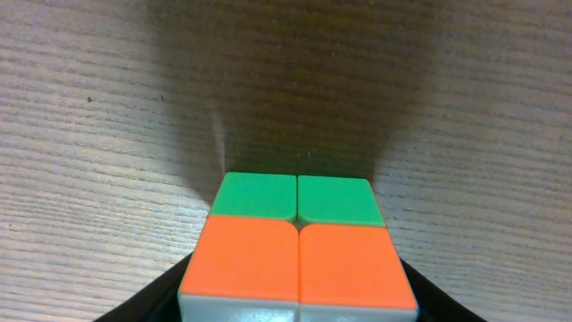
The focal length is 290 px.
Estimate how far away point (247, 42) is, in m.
0.08
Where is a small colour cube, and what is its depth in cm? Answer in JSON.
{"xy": [336, 199], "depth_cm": 9.0}
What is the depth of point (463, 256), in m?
0.12
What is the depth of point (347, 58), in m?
0.08
